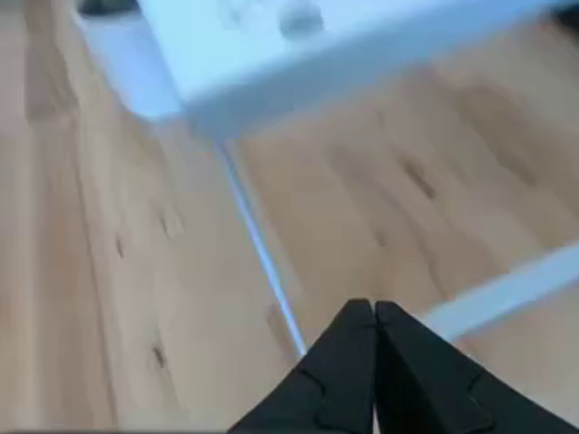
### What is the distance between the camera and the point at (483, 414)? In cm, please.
The point at (483, 414) sits about 6.1 cm away.

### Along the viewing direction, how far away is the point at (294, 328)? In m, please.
Somewhere near 0.245 m.

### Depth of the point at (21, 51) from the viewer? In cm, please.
Maybe 48.0 cm.

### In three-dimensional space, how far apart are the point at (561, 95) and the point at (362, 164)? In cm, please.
Roughly 12.2 cm in a straight line.

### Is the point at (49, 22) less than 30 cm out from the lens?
No

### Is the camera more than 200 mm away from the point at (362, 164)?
Yes

